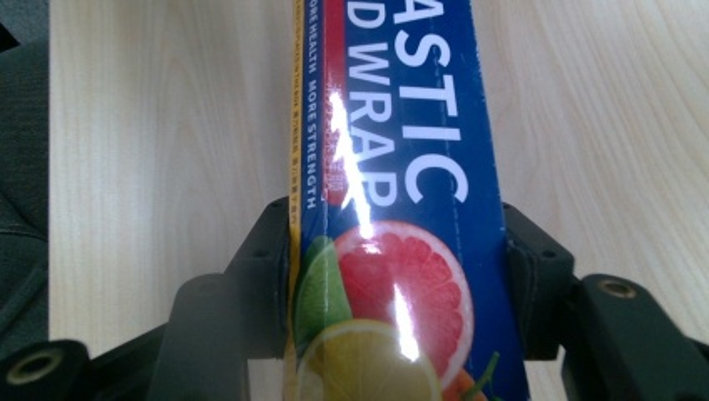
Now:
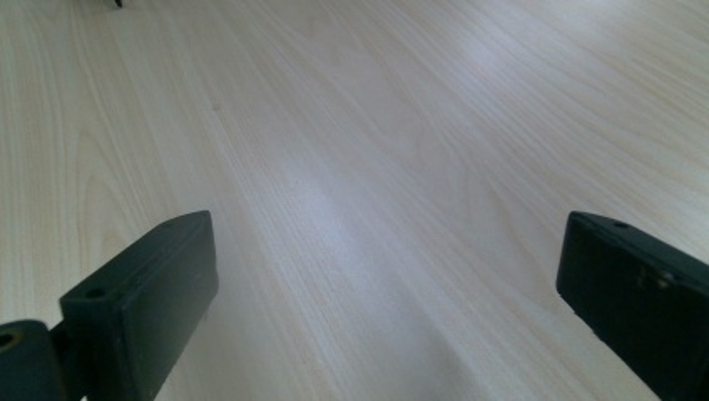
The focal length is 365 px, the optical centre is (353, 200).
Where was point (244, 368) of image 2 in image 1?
hidden
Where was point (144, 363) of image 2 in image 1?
on the gripper
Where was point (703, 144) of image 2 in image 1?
out of view
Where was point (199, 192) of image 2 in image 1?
[271, 105]
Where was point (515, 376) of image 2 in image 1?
hidden
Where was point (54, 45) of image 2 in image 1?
out of view
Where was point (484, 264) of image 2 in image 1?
hidden
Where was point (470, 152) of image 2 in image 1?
[550, 145]
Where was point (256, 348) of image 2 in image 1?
hidden
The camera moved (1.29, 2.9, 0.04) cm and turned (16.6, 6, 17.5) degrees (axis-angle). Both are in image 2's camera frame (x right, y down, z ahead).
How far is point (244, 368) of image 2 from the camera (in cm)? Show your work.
In image 1: hidden, so can't triangulate
Depth ≈ 15.2 cm
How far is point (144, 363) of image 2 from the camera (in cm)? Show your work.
In image 1: it moves with the camera, so can't triangulate
Depth ≈ 6.3 cm
